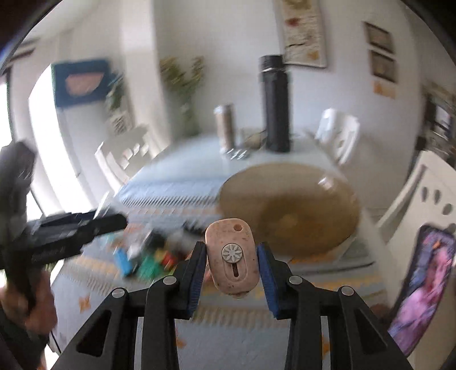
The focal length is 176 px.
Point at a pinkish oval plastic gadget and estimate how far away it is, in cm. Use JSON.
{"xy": [232, 257], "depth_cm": 11.0}
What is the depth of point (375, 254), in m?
0.233
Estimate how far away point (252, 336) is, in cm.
17.5
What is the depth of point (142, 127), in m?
0.835
